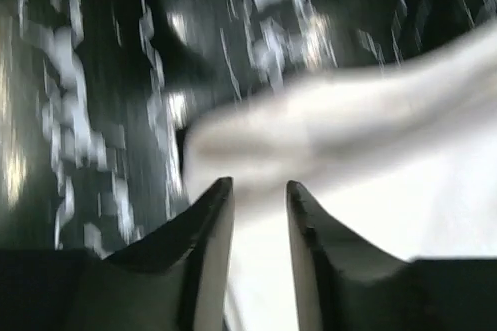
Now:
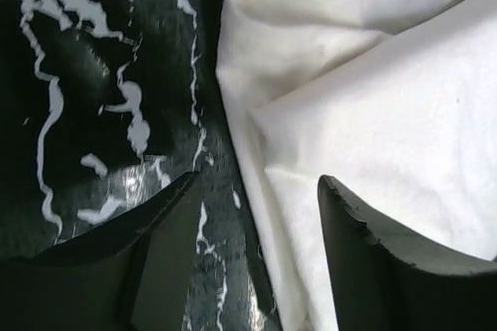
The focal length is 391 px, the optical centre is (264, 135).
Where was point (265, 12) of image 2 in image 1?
[224, 151]
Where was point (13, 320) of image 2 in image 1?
on the gripper
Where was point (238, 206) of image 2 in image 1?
hidden
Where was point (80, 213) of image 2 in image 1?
hidden
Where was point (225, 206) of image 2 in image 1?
hidden
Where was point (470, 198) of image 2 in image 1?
hidden
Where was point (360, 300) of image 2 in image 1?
on the gripper
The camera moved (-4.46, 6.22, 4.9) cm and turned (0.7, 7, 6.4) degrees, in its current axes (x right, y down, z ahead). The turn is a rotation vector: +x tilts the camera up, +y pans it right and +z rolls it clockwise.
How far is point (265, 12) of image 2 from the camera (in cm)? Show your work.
In image 1: (224, 151)
Lens distortion: small
Without the rotation = (224, 151) rotated by (-0.7, -7, -6.4) degrees = (177, 163)
Shift in y = 163 - 12 = 151 px
Pixels from centre = 163 - 135 = 28 px
Depth = (focal length × move down - pixels from centre × move ahead) / shift = (391 × 6.22 - 28 × 4.9) / 151 = (2432.02 - 137.2) / 151 = 2294.82 / 151 = 15.2 cm
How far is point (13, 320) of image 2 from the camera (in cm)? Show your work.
In image 1: it moves with the camera, so can't triangulate
Depth ≈ 4.6 cm
